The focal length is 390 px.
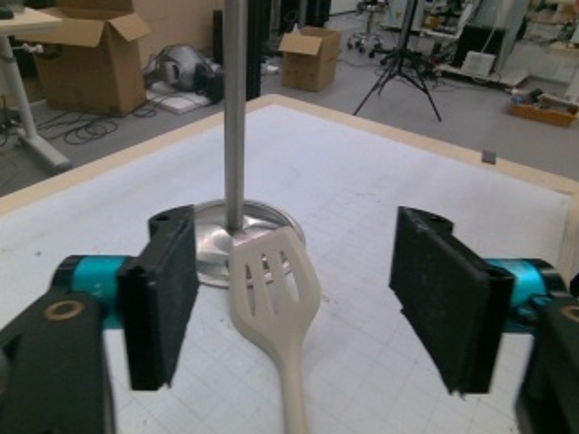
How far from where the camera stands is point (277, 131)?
0.662m

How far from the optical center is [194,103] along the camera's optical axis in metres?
2.425

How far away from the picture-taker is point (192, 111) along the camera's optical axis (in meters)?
2.394

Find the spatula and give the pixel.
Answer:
[277,292]

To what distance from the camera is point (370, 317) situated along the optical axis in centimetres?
34.6

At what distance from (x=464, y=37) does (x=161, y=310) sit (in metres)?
3.898

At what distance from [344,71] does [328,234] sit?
3.294 metres

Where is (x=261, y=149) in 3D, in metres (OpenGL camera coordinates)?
(-0.044, 0.104, -0.601)

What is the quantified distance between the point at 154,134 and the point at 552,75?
3.476 m

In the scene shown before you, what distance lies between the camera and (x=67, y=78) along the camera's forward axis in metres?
2.160

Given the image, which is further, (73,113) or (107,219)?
(73,113)

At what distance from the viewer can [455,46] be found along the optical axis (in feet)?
11.289

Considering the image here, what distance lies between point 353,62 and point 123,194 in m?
3.609

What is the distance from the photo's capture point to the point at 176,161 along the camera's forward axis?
1.792 ft

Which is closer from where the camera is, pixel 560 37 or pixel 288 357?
pixel 288 357

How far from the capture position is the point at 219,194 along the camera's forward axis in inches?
19.16

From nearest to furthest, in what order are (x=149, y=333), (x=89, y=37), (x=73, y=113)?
(x=149, y=333)
(x=89, y=37)
(x=73, y=113)

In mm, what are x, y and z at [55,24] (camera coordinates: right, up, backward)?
(-841, 693, -1335)
